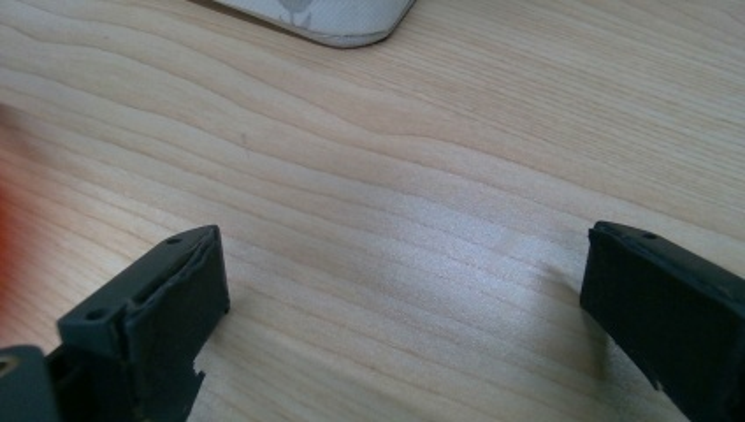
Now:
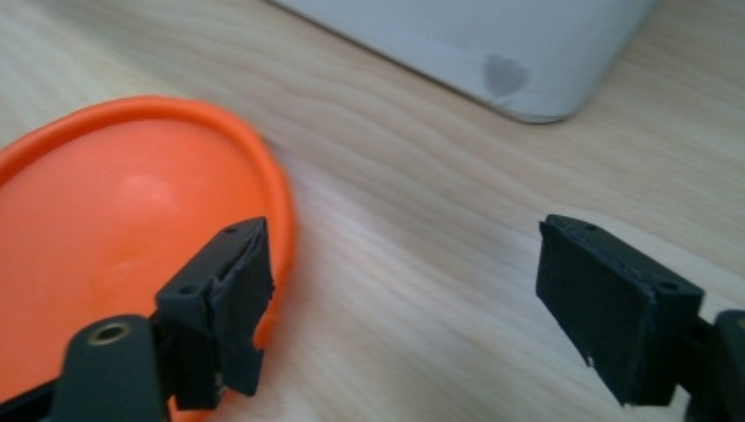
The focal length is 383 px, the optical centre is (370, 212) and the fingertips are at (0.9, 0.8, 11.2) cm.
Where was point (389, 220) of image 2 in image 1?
[161, 183]
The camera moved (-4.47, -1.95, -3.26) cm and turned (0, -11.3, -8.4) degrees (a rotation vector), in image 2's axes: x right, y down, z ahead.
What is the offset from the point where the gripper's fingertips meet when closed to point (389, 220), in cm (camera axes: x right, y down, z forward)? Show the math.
In image 1: (161, 183)
Lens distortion: small
Corrected for the turn = (161, 183) rotated by (0, 11.3, 8.4) degrees = (256, 163)
Shift in x = 256 - 389 = -133 px
Pixels from centre = 256 - 370 = -114 px
Depth = (focal length · move right - pixels from centre · move ahead) / shift = (383 · (-4.47) - (-114) · (-3.26)) / (-133) = (-1712.01 - 371.64) / (-133) = -2083.65 / (-133) = 15.7 cm
Right of the camera = (x - centre x) · depth / focal length = (389 - 370) · 15.7 / 383 = 0.8 cm
Down from the camera = (y - centre y) · depth / focal length = (220 - 212) · 15.7 / 383 = 0.3 cm
Offset = (right, down, depth) - fingertips = (0.8, 0.3, 15.7) - (0.9, 0.8, 11.2) = (-0.1, -0.5, 4.5) cm
Would the fingertips close on that exact spot? no
